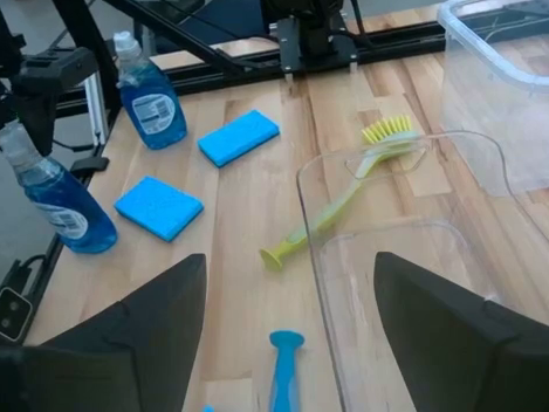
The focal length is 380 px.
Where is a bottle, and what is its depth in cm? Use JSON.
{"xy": [56, 193], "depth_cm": 38.7}
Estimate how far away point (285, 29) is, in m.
0.714
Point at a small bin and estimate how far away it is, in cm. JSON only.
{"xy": [537, 89], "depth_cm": 28.7}
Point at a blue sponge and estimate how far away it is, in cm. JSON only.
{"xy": [156, 205], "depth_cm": 47.1}
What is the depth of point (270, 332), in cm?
34.6
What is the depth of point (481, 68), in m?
0.355
